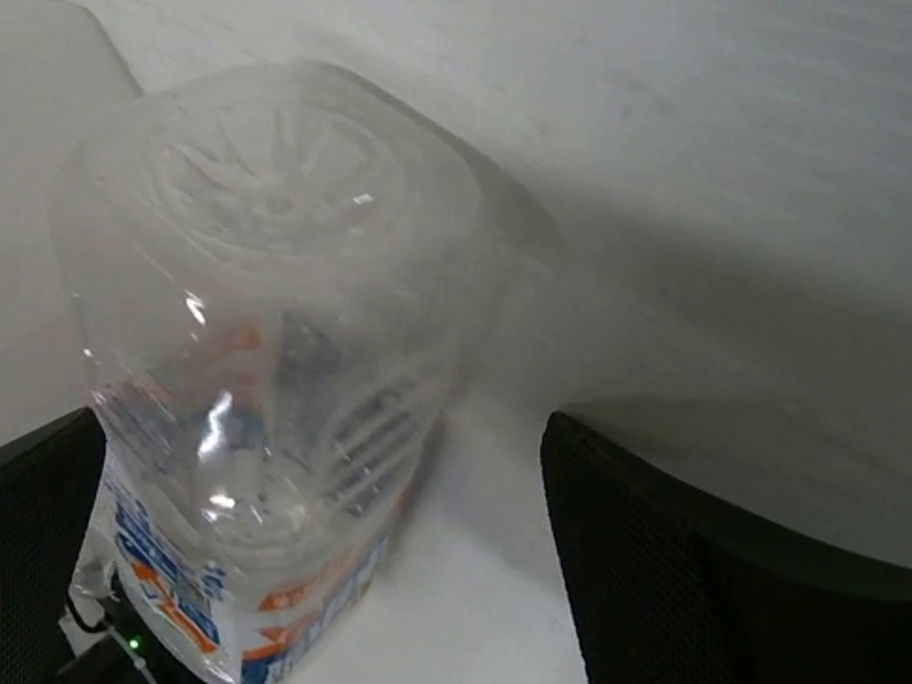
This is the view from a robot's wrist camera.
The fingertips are 29 mm off the tabletop.
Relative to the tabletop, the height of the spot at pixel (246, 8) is 0 mm.
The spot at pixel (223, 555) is 55 mm above the tabletop.
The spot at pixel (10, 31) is 22 mm above the tabletop.
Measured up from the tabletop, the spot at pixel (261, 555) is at 50 mm.
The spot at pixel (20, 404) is 70 mm above the tabletop.
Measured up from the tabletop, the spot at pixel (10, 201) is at 48 mm.
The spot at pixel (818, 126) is 0 mm above the tabletop.
